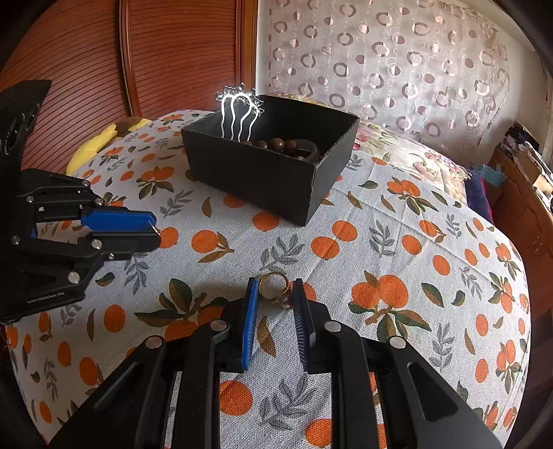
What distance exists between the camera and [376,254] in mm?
149

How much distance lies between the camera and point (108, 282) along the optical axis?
0.124 metres

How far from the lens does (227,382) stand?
0.304 feet

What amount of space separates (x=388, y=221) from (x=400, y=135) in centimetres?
116.7

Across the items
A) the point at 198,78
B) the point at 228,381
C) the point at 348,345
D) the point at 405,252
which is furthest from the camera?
the point at 198,78

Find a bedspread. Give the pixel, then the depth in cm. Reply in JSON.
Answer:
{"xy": [380, 242], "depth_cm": 15.6}

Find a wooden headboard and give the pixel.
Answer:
(138, 52)

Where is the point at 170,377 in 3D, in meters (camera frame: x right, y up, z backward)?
(-0.040, -0.054, -0.059)

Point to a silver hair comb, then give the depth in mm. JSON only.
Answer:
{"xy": [233, 108], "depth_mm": 195}

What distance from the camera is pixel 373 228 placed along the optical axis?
6.51 inches

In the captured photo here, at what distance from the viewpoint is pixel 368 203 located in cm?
18.5

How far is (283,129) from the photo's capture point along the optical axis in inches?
9.15

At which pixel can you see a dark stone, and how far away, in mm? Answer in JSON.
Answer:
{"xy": [276, 145], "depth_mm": 176}

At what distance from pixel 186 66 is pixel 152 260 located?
105.0 cm

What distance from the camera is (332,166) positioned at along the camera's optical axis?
157 millimetres

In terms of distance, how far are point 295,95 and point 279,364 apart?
4.910ft

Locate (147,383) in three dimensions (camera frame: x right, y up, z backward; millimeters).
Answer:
(-40, -47, -45)

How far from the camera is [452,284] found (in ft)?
0.423

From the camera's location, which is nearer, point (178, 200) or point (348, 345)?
point (348, 345)

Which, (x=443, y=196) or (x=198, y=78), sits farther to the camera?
(x=198, y=78)

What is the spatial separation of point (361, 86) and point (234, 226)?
6.579ft
